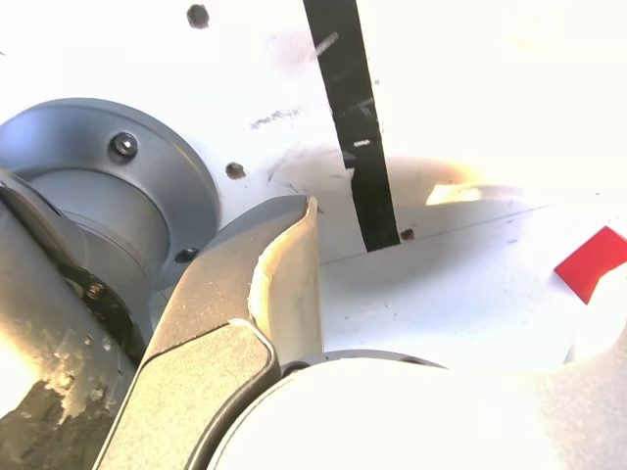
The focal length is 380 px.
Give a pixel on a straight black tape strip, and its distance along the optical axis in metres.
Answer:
(358, 156), 0.192 metres

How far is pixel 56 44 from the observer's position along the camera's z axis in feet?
0.488

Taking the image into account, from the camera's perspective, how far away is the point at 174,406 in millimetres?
63

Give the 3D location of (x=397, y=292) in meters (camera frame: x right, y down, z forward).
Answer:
(0.057, 0.038, 0.254)

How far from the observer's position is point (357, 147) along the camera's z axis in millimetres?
189

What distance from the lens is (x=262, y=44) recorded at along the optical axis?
0.157m

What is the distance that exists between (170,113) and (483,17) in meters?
0.140

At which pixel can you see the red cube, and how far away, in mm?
(594, 263), 231 mm

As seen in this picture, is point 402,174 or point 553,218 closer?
point 402,174

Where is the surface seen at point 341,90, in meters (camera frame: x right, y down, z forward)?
(0.014, -0.065, 0.172)

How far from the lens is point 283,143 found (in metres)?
0.184

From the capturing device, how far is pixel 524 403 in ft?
0.175

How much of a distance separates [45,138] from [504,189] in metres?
0.223

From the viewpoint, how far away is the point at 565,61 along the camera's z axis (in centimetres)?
17.3

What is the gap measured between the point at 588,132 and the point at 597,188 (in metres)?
0.040

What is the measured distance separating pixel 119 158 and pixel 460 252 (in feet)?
0.641

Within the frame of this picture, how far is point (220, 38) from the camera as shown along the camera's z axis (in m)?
0.154

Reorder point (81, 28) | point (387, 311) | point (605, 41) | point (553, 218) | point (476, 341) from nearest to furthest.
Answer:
point (81, 28), point (605, 41), point (553, 218), point (387, 311), point (476, 341)

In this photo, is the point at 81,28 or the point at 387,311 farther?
the point at 387,311
